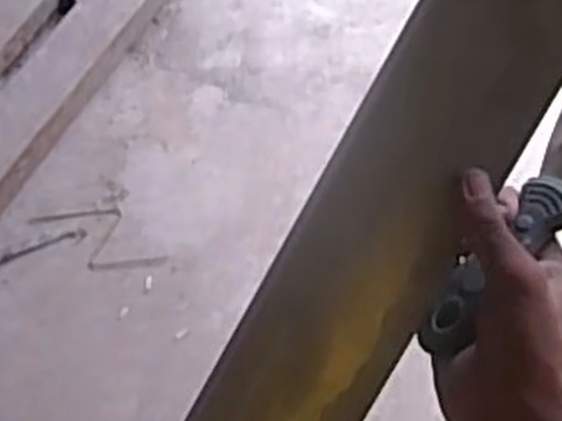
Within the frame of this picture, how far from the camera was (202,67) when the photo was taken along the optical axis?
2.13 m

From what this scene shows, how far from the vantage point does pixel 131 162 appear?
1980 millimetres

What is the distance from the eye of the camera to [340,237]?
1.554 feet

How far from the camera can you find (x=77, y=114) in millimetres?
2044

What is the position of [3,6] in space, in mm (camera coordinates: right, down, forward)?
(-585, -427, 2098)

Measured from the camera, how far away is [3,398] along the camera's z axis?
1656 mm

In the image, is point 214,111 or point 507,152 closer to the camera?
point 507,152

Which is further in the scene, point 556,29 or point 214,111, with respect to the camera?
point 214,111

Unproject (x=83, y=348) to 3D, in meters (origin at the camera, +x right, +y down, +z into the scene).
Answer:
(-0.344, 0.241, 1.701)

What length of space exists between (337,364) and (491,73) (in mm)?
158

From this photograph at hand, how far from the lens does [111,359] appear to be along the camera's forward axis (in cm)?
168.3

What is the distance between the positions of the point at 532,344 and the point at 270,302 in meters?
0.12

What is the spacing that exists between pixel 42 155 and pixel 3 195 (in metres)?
0.15

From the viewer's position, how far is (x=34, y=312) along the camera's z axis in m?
1.75

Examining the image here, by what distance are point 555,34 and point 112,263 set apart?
1422mm

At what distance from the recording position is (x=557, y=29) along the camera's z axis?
460mm

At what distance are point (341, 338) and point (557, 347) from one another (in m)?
0.10

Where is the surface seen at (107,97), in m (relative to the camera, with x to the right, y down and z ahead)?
(-0.367, -0.238, 2.092)

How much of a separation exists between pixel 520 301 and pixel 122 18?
170.4 cm

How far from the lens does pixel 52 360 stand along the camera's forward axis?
1694mm
